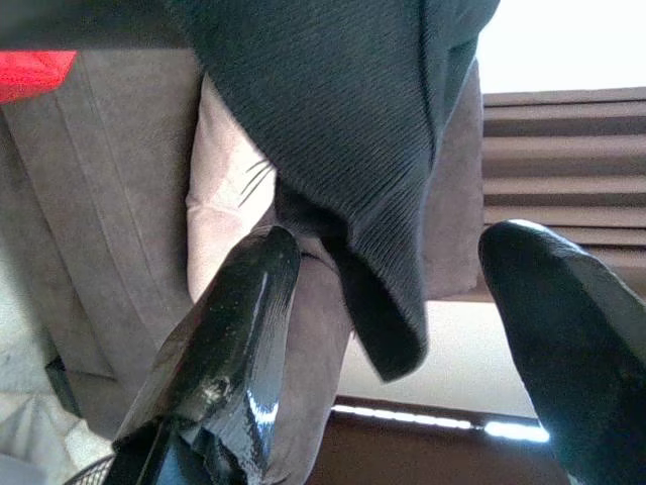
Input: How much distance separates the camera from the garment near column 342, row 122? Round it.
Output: 3 inches.
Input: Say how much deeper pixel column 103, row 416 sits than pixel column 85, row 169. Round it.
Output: 12 inches.
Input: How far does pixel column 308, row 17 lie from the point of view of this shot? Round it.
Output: 3 inches.
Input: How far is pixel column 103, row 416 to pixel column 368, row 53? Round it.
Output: 38 inches.
